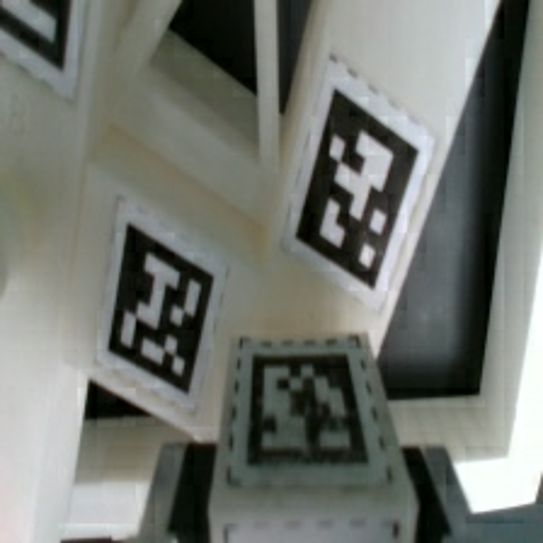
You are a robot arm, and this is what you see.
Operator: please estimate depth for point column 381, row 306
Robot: The depth at point column 381, row 306 is 9.5 centimeters.
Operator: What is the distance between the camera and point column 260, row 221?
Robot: The depth at point column 260, row 221 is 9.7 centimeters.
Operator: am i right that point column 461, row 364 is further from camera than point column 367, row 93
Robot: yes
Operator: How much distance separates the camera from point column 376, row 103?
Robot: The depth of point column 376, row 103 is 8.3 centimeters.
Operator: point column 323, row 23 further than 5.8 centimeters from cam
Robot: yes
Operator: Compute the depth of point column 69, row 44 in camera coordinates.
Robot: The distance from the camera to point column 69, row 44 is 8.0 centimeters.
